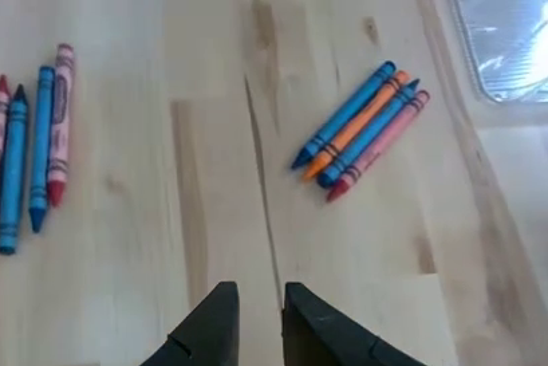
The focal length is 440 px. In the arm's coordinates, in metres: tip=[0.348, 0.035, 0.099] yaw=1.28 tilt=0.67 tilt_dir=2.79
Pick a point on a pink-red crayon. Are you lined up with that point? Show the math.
Pink-red crayon: at (409, 114)
Spot straight below the gripper: (238, 341)
Offset right in the picture ≈ 0.098 m
Offset up in the picture ≈ 0.125 m
Picture right, in the arm's axes = (cos(yaw), sin(yaw)) = (cos(1.28), sin(1.28)) = (0.287, 0.958)
Picture up, in the arm's axes = (-sin(yaw), cos(yaw)) = (-0.958, 0.287)
Move = offset right × picture right + offset up × picture up = 0.098 × (0.287, 0.958) + 0.125 × (-0.958, 0.287) = (-0.092, 0.130) m
Goal = tip + move = (0.348, 0.035) + (-0.092, 0.130) = (0.256, 0.165) m
Length of the move = √((-0.092)² + 0.130²) = 0.159 m
Lined up (within 0.02 m)? 0.159 ≥ 0.02, so no
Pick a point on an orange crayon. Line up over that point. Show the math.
Orange crayon: at (394, 83)
Spot straight below the gripper: (238, 341)
Offset right in the picture ≈ 0.091 m
Offset up in the picture ≈ 0.145 m
Picture right, in the arm's axes = (cos(yaw), sin(yaw)) = (cos(1.28), sin(1.28)) = (0.287, 0.958)
Picture up, in the arm's axes = (-sin(yaw), cos(yaw)) = (-0.958, 0.287)
Move = offset right × picture right + offset up × picture up = 0.091 × (0.287, 0.958) + 0.145 × (-0.958, 0.287) = (-0.113, 0.129) m
Goal = tip + move = (0.348, 0.035) + (-0.113, 0.129) = (0.235, 0.164) m
Length of the move = √((-0.113)² + 0.129²) = 0.171 m
Lined up to begin with (within 0.02 m)? 0.171 ≥ 0.02, so no
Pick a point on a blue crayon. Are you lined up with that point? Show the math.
Blue crayon: at (355, 102)
Spot straight below the gripper: (238, 341)
Offset right in the picture ≈ 0.067 m
Offset up in the picture ≈ 0.131 m
Picture right, in the arm's axes = (cos(yaw), sin(yaw)) = (cos(1.28), sin(1.28)) = (0.287, 0.958)
Picture up, in the arm's axes = (-sin(yaw), cos(yaw)) = (-0.958, 0.287)
Move = offset right × picture right + offset up × picture up = 0.067 × (0.287, 0.958) + 0.131 × (-0.958, 0.287) = (-0.106, 0.102) m
Goal = tip + move = (0.348, 0.035) + (-0.106, 0.102) = (0.242, 0.137) m
Length of the move = √((-0.106)² + 0.102²) = 0.147 m
Lined up (within 0.02 m)? 0.147 ≥ 0.02, so no
